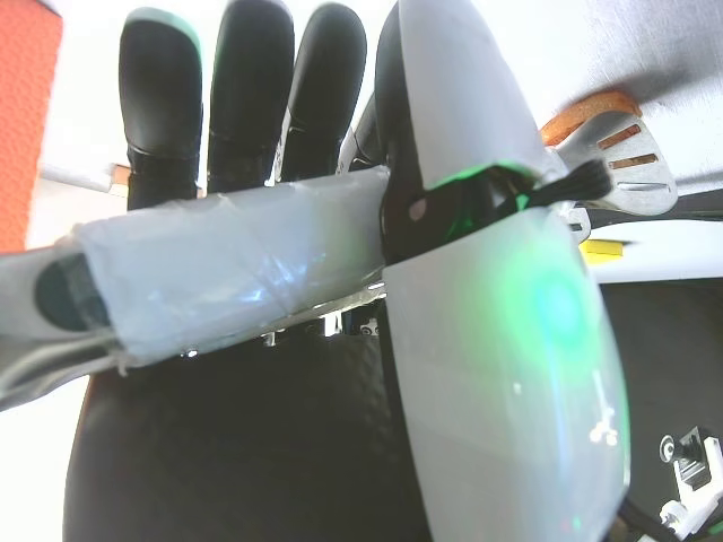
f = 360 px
Report the depth value at the point at x=113, y=112. I need it in millimeters. Just the number. 186
Which lies at a shorter distance from the camera: the point at x=118, y=165 or the point at x=46, y=59? point at x=46, y=59
Estimate the distance from the camera to the point at x=582, y=104. I need it in millimeters. Just the number. 155
please estimate depth for the point at x=625, y=95
I need it in millimeters. Just the number. 151
distance from the point at x=46, y=59 to the point at x=113, y=112? I need it in millimeters. Just the number. 60
Please determine how far apart the point at x=118, y=165 and the point at x=625, y=95 are. I need it in millimeters. Just the number. 304
